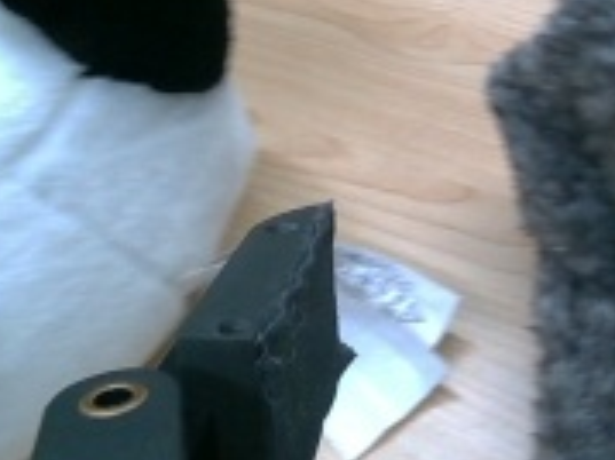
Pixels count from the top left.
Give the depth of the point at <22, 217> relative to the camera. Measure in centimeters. I'd say 16.7 cm.
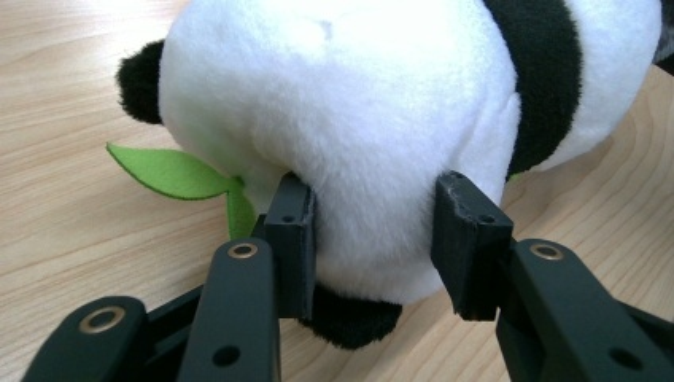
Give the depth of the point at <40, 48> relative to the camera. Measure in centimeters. I'd say 19.2 cm.
